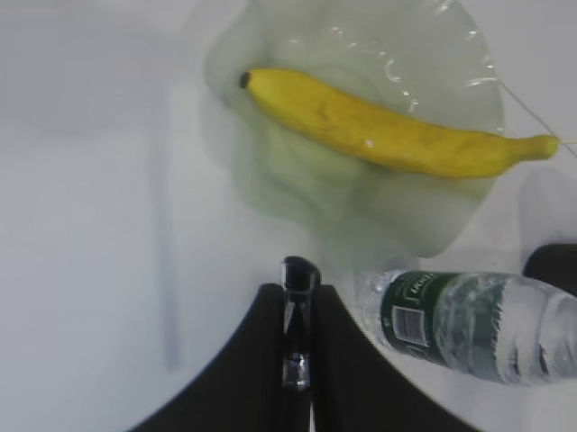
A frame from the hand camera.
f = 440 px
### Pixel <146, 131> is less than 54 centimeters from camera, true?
Yes.

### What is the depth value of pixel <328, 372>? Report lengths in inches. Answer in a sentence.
The z-distance from the camera to pixel <328, 372> is 3.1 inches.

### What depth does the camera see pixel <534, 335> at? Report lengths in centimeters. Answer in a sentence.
Looking through the camera, pixel <534, 335> is about 20.4 centimeters away.

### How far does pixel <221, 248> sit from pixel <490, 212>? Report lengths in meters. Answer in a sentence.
In the real scene, pixel <490, 212> and pixel <221, 248> are separated by 0.239 meters, point to point.

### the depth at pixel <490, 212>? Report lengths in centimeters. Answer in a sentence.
From where the picture was taken, pixel <490, 212> is about 38.5 centimeters away.

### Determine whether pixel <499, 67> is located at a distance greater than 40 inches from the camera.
No.

